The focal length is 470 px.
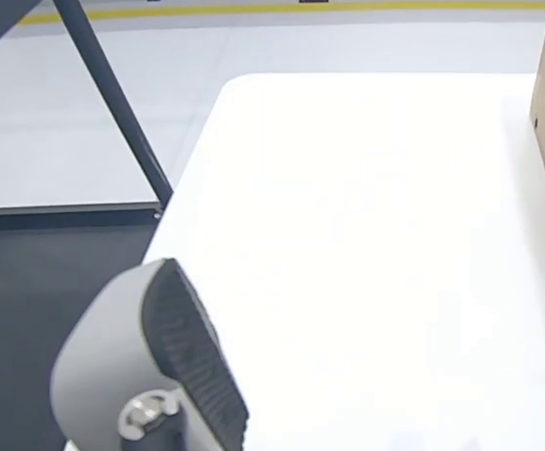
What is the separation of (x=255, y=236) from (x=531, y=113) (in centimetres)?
28.2

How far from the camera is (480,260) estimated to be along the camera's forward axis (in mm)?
319

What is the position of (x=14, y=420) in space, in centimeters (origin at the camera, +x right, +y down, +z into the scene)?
(-29.5, 22.5, 60.9)

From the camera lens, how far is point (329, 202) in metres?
0.40

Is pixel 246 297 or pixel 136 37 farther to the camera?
pixel 136 37

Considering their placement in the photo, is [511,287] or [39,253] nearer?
[511,287]

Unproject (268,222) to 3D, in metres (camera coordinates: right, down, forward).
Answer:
(-0.003, -0.002, 0.394)

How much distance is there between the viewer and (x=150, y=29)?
2.29m

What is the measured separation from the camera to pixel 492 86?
0.47 metres

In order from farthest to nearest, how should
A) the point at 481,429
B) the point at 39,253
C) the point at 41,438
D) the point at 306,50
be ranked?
1. the point at 306,50
2. the point at 39,253
3. the point at 41,438
4. the point at 481,429

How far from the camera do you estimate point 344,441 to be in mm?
255

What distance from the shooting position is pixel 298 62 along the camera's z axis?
194.0 cm

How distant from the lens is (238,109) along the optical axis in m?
0.52

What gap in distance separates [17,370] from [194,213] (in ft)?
1.29

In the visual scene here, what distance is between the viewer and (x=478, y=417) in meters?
0.24

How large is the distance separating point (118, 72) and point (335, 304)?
1953 millimetres

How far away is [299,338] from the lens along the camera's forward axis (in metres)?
0.31

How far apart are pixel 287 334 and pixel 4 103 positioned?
201.8 centimetres

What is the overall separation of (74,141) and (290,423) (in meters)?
1.68

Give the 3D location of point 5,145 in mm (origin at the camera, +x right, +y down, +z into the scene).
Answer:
(-853, -254, 1828)

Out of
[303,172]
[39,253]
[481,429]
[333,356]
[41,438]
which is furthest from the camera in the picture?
[39,253]

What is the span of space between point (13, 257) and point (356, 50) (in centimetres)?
153.1

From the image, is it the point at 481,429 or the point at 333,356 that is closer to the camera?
the point at 481,429
